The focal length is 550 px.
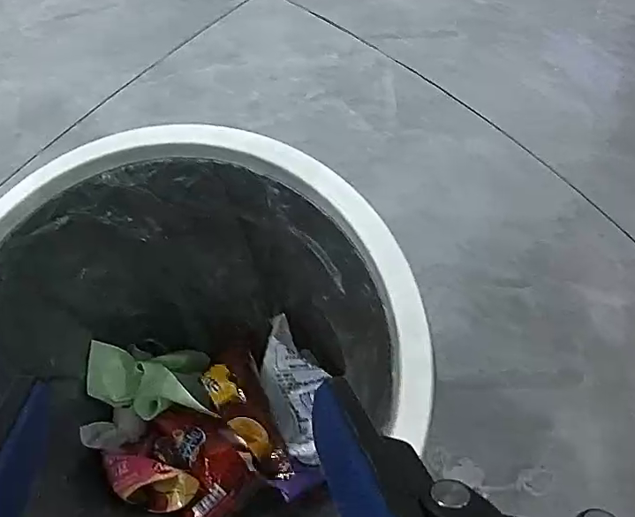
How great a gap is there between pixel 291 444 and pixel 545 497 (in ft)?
0.86

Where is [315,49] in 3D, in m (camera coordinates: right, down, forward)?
(0.007, -0.266, 0.666)

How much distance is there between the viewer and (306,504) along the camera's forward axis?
34.2cm

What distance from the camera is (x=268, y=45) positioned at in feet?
2.22

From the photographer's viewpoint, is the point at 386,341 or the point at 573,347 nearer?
the point at 386,341

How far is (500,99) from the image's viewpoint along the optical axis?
0.61 meters

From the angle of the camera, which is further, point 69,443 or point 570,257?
point 570,257

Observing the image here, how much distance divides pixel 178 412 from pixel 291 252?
0.14 metres

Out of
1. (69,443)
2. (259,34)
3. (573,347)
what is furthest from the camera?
(259,34)

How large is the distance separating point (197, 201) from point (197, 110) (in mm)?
379

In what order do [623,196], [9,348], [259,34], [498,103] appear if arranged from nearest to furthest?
[9,348]
[623,196]
[498,103]
[259,34]

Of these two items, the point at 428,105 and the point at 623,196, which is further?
the point at 428,105

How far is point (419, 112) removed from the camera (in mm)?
607

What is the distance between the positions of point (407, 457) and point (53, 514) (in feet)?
0.84

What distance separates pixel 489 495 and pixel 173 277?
0.32m

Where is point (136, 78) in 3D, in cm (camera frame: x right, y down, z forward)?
(-23.6, -24.5, 67.4)

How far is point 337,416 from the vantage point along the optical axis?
0.359 feet

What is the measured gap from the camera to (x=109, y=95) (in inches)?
26.15

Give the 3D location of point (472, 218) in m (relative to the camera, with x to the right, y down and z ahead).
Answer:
(0.161, -0.039, 0.543)

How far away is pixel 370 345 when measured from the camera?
260mm

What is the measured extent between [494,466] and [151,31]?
0.70 m

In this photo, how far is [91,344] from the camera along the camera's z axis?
352mm

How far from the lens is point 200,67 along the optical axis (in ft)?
2.20
